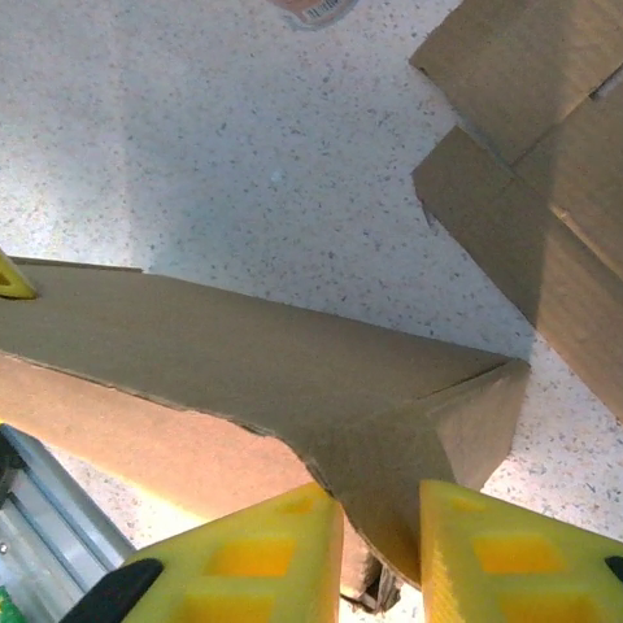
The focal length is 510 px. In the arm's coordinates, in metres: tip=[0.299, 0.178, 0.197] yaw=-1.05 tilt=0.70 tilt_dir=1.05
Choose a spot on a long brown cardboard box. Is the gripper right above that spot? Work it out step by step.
Long brown cardboard box: pixel (221, 399)
Going straight down, the gripper lands at: (379, 505)
Offset right in the image ≈ -0.035 m
Offset up in the image ≈ 0.019 m
Image right, in the arm's axes = (cos(yaw), sin(yaw)) = (cos(-1.05), sin(-1.05)) = (0.498, -0.867)
Image up, in the arm's axes = (-sin(yaw), cos(yaw)) = (0.867, 0.498)
Move = offset right * image right + offset up * image up = -0.035 * (0.498, -0.867) + 0.019 * (0.867, 0.498) = (-0.001, 0.040) m
Goal = tip + move = (0.299, 0.178) + (-0.001, 0.040) = (0.298, 0.218) m
Distance to move = sqrt((-0.001)^2 + 0.040^2) = 0.040 m
Lined up (within 0.02 m)? 0.040 >= 0.02, so no
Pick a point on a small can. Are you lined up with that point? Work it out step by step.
Small can: pixel (305, 20)
Going straight down, the gripper lands at: (379, 505)
Offset right in the image ≈ -0.121 m
Offset up in the image ≈ 0.258 m
Image right, in the arm's axes = (cos(yaw), sin(yaw)) = (cos(-1.05), sin(-1.05)) = (0.498, -0.867)
Image up, in the arm's axes = (-sin(yaw), cos(yaw)) = (0.867, 0.498)
Move = offset right * image right + offset up * image up = -0.121 * (0.498, -0.867) + 0.258 * (0.867, 0.498) = (0.163, 0.233) m
Goal = tip + move = (0.299, 0.178) + (0.163, 0.233) = (0.462, 0.411) m
Distance to move = sqrt(0.163^2 + 0.233^2) = 0.284 m
Lined up (within 0.02 m)? 0.284 >= 0.02, so no
